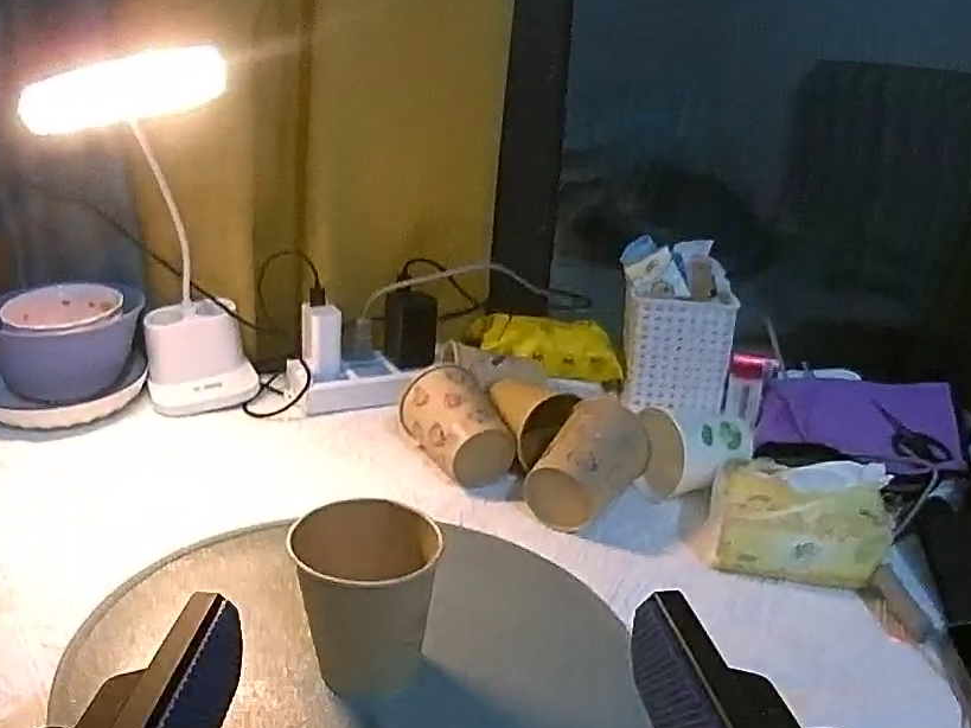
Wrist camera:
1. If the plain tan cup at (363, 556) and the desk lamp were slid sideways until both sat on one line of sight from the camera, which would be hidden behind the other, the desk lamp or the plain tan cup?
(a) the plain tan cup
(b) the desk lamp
b
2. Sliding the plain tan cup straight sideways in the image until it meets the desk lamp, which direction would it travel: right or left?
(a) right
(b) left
b
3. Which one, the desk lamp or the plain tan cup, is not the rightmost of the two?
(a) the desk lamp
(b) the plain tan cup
a
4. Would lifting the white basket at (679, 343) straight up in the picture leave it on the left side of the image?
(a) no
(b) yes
a
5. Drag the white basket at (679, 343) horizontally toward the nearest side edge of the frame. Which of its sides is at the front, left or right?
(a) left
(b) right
b
